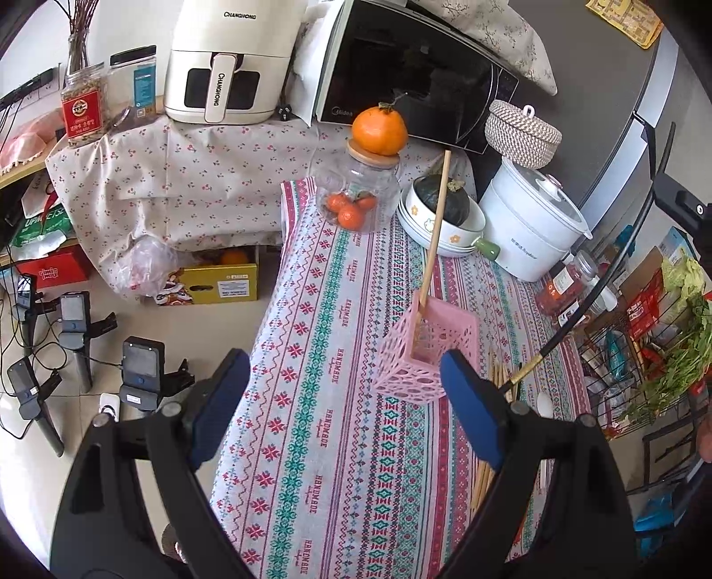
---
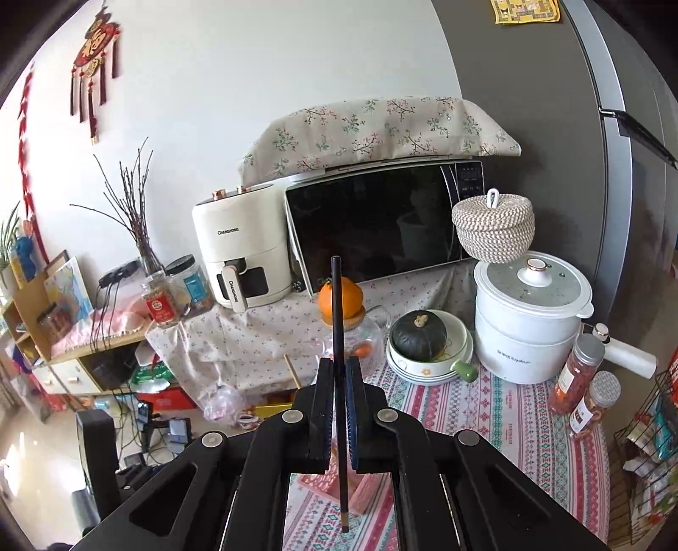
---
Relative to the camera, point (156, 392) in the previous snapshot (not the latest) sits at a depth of 15 inches.
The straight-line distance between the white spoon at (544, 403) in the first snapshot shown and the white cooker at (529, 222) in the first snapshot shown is 12 inches.
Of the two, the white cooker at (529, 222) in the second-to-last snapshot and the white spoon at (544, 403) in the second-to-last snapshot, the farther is the white cooker.
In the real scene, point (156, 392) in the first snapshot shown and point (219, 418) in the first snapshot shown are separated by 17 inches, point to point.
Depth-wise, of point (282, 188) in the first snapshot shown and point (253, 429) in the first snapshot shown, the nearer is point (253, 429) in the first snapshot shown.
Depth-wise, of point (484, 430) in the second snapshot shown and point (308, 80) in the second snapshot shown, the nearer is point (484, 430) in the second snapshot shown.
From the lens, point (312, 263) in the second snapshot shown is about 22 inches away.
